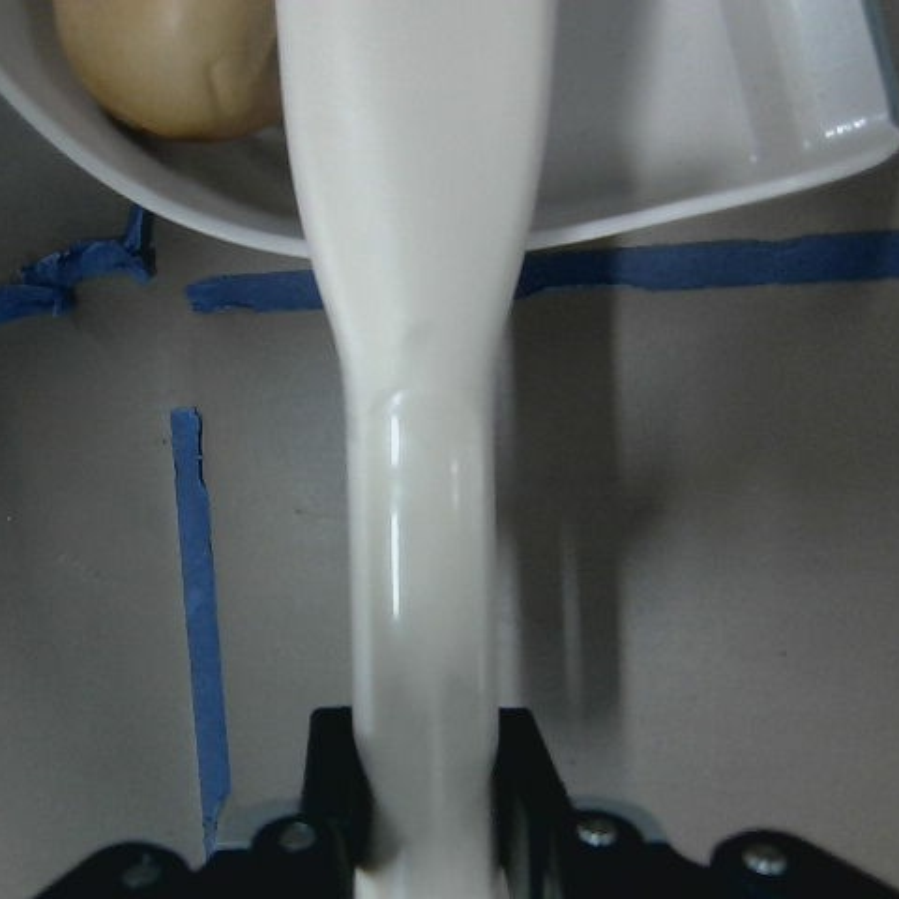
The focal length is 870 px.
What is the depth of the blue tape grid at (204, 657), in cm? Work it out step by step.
True span ~ 12.3 cm
Endpoints: (185, 408), (217, 821)
Span in the image = sqrt((217 - 185)**2 + (821 - 408)**2) = 414 px
Distance = focal length * true span / span in the image = 870 * 12.3 / 414 = 25.8 cm
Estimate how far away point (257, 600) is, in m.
0.241
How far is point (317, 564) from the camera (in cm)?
23.4
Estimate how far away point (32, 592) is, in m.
0.261
